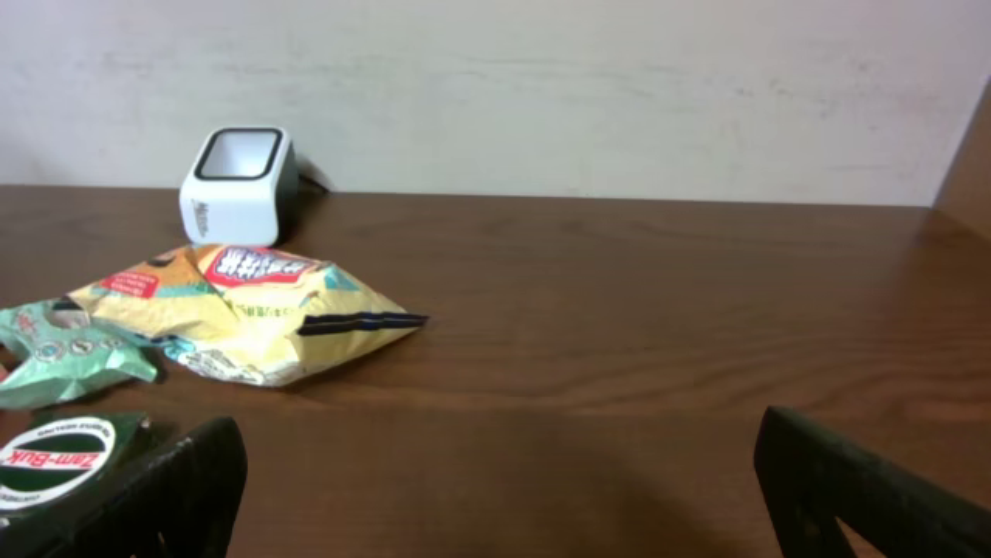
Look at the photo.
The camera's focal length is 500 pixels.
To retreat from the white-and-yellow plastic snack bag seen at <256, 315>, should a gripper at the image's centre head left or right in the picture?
Right.
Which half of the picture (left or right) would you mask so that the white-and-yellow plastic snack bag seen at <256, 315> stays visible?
Right.
